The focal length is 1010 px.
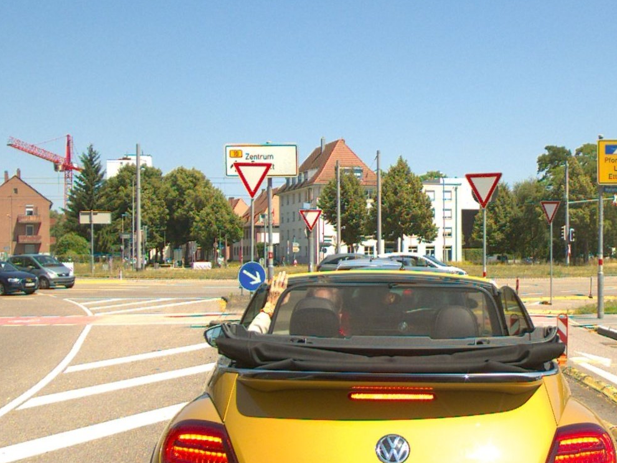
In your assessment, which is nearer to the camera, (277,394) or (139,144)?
(277,394)

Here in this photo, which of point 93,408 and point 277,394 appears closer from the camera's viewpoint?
point 277,394

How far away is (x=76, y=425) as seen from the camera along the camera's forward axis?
31.1 ft

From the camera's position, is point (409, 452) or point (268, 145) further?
point (268, 145)

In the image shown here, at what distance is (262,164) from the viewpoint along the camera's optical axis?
2149cm

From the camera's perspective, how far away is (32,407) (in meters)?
10.9

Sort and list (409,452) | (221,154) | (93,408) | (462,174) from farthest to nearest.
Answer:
1. (221,154)
2. (462,174)
3. (93,408)
4. (409,452)

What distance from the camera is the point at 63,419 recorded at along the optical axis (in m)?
9.89

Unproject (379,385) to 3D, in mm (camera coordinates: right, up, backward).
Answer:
(233, -480, -3281)

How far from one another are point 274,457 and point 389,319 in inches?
56.1

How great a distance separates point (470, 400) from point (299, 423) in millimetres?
590

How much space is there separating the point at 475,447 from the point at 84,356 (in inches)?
551

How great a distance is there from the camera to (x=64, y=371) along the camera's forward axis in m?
14.5

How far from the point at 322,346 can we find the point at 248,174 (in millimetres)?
17868

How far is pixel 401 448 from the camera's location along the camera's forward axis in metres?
3.22

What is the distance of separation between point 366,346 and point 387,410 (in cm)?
41

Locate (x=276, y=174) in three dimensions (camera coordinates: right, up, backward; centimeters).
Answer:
(-79, 139, -2568)

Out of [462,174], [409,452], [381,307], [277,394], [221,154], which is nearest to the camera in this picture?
[409,452]

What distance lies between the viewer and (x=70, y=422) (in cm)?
967

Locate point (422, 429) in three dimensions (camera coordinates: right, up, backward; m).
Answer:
(0.37, -0.62, -3.29)

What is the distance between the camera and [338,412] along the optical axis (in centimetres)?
336

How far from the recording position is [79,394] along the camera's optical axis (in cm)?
1183

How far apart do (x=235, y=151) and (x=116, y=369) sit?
11768 millimetres
